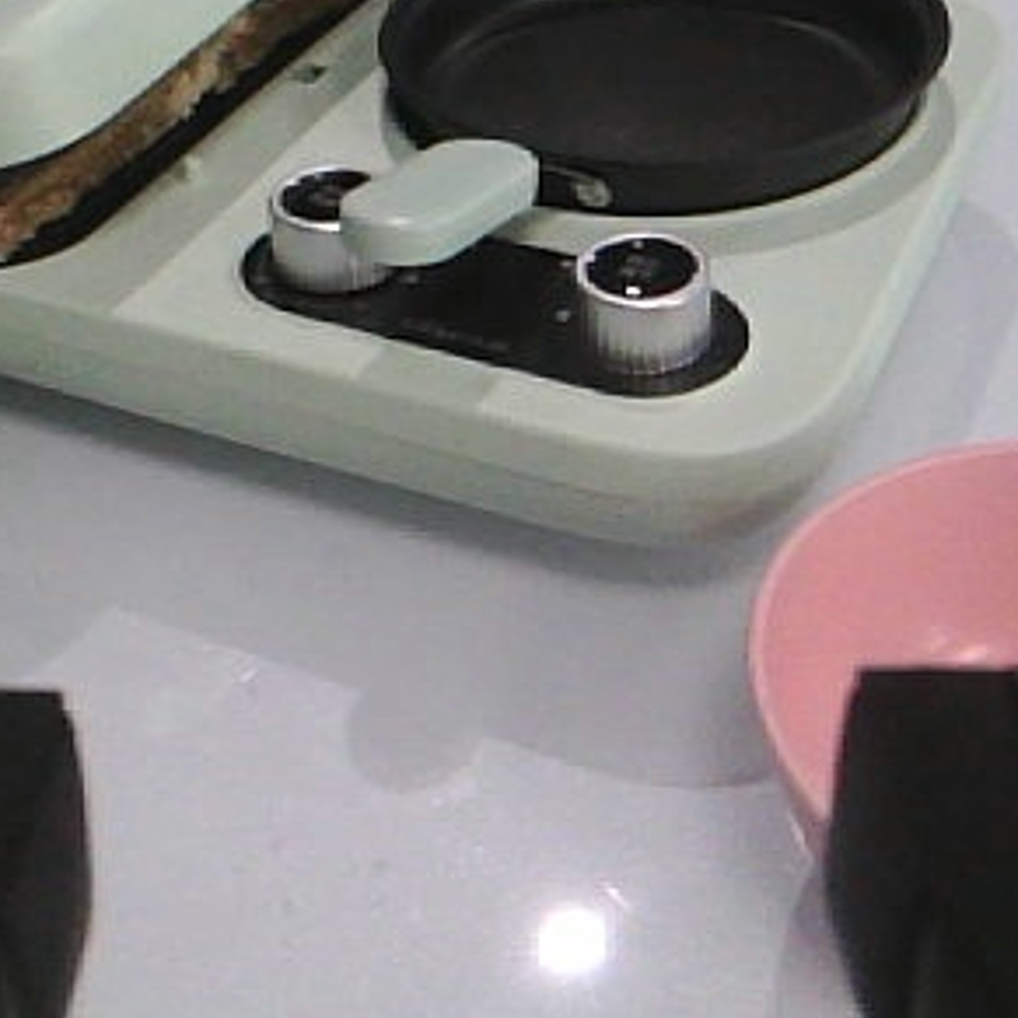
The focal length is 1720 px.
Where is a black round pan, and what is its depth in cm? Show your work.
Location: (687, 57)
Edges: (383, 61), (939, 61)
Size in pixels = 939 − 383 = 556 px
Actual size ≈ 15.6 cm
Distance = focal length × actual size / size in pixels = 1720 × 15.6 / 556 = 48.3 cm
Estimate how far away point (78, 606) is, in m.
0.44
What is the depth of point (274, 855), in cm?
37.1
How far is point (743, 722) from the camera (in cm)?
39.1
